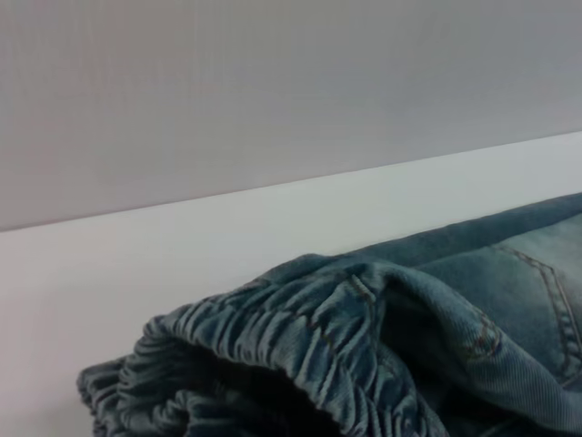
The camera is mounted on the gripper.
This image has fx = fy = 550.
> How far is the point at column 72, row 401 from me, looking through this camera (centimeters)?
approx. 29.3 centimeters
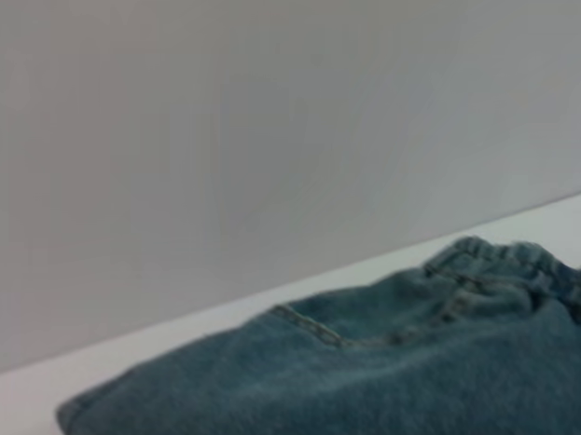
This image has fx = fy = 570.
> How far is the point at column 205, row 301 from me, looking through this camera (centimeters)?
approx. 37.5 centimeters
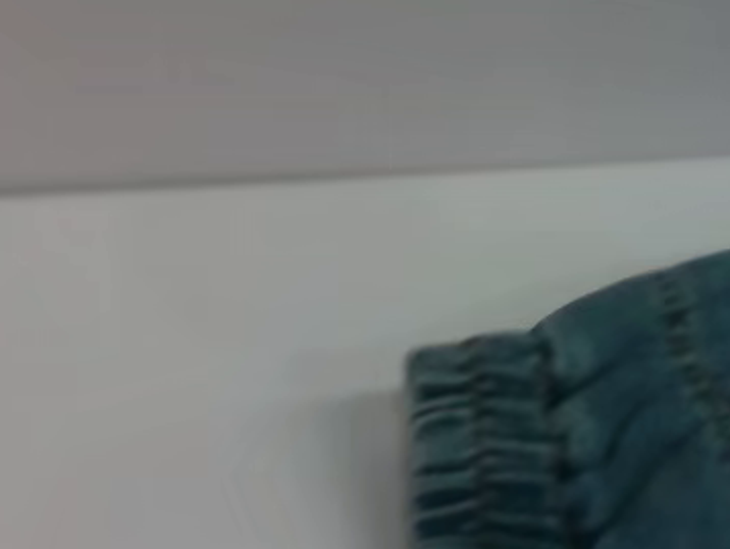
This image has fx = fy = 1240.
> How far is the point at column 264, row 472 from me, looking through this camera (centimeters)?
approx. 35.5 centimeters
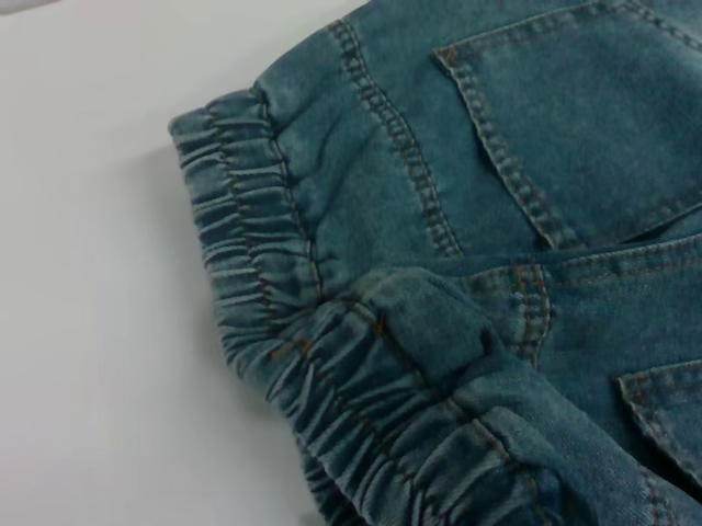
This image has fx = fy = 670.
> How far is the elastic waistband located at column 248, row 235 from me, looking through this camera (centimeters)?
approx. 27.5 centimeters
